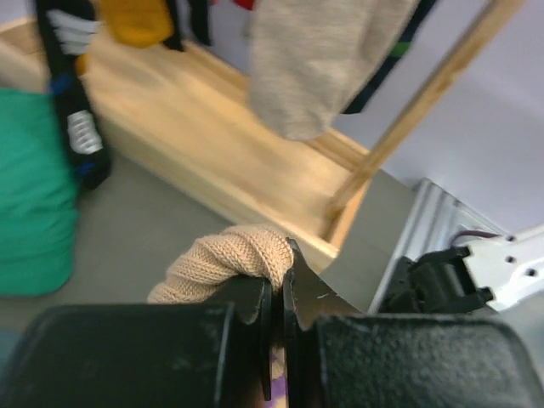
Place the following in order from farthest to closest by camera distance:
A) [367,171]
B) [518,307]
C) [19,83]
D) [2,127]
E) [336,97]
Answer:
[518,307] > [19,83] > [367,171] > [2,127] > [336,97]

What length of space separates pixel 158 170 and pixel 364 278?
0.33 meters

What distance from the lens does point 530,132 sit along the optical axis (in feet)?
1.70

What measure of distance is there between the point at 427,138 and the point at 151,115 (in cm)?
48.2

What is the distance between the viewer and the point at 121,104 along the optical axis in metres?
0.51

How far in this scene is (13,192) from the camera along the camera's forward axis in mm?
304

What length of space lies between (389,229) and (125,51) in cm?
55.5

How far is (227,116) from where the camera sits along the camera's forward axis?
57.1cm

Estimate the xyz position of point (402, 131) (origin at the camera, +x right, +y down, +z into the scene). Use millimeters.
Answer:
(140, -81, 366)

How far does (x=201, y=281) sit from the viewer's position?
0.326 feet

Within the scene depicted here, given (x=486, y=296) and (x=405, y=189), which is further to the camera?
(x=405, y=189)

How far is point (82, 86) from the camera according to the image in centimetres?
34.4

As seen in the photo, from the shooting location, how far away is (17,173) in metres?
0.31

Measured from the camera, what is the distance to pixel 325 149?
1.926 ft

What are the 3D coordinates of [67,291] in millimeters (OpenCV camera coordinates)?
(-221, 93, 348)

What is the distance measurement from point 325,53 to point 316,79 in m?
0.02

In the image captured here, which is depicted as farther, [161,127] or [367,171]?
[161,127]
